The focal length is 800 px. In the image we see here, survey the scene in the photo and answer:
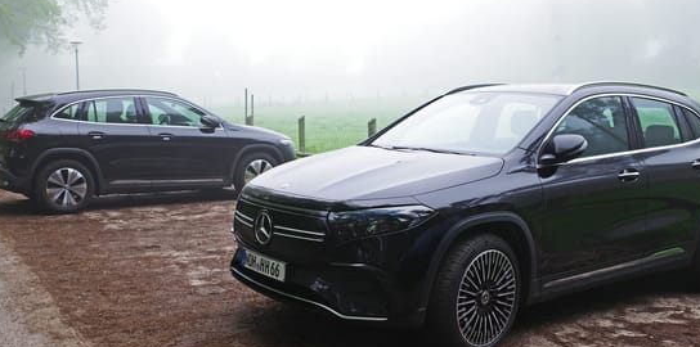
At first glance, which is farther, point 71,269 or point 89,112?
point 89,112

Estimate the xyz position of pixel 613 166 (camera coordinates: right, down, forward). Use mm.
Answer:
(1897, -51, 5793)

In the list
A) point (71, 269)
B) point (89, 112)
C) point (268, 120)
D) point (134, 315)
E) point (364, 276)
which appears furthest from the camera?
point (268, 120)

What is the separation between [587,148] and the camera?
572 centimetres

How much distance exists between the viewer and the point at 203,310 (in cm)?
603

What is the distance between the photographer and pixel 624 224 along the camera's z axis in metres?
5.82

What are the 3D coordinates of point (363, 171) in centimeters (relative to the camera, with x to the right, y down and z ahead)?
(9, -1, 523)

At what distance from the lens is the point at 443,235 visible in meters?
4.72

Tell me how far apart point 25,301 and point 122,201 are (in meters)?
6.25

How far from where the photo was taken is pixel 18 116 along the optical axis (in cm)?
1088

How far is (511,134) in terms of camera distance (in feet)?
18.5

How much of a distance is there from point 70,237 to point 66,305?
10.6 ft

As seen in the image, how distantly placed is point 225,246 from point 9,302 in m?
2.74

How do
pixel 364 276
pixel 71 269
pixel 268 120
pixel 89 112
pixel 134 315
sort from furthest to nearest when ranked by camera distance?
pixel 268 120, pixel 89 112, pixel 71 269, pixel 134 315, pixel 364 276

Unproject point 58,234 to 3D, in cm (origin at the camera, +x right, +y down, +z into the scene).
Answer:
(-342, 72, 939)

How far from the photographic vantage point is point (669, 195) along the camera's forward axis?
6166 millimetres

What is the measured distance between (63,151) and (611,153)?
7659mm

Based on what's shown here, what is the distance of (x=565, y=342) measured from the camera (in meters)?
5.28

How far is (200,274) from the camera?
7242mm

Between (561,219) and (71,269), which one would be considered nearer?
(561,219)

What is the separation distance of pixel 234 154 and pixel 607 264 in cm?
754

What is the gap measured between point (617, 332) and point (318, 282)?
221 cm

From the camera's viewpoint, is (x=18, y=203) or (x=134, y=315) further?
(x=18, y=203)
